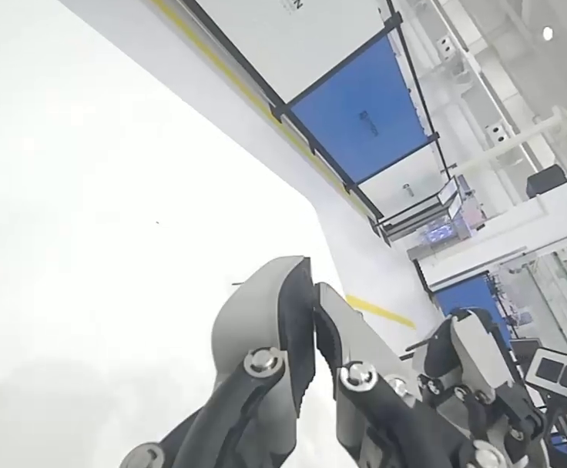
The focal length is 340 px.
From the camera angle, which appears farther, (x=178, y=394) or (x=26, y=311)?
(x=178, y=394)

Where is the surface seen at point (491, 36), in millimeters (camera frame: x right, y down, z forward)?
(2392, -2224, 3987)

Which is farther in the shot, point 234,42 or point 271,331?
point 234,42

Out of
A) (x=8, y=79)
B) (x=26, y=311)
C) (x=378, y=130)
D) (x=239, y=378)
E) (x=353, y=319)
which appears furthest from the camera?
(x=378, y=130)

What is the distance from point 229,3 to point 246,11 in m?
0.085

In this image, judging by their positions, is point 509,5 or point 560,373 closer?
point 560,373

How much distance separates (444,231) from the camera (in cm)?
340.4

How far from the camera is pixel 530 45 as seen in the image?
382.4 centimetres

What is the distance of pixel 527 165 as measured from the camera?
11.583 feet

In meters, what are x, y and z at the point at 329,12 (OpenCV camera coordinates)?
(0.241, -1.094, 1.812)

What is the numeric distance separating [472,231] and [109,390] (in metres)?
3.584

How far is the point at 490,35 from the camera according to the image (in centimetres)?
398.8

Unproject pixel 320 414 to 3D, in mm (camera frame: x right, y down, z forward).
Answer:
(49, 239, 425)

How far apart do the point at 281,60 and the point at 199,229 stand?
6.097 feet

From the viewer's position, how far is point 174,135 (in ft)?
1.364

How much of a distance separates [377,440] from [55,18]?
409 millimetres

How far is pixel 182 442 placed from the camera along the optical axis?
0.072 m

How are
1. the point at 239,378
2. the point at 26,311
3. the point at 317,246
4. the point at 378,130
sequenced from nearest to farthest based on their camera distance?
the point at 239,378 → the point at 26,311 → the point at 317,246 → the point at 378,130

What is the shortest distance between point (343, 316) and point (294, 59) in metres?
2.117

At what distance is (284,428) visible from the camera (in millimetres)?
87

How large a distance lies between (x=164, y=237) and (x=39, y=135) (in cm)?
12.0

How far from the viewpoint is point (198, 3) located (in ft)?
5.690

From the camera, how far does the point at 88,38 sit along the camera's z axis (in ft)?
1.163
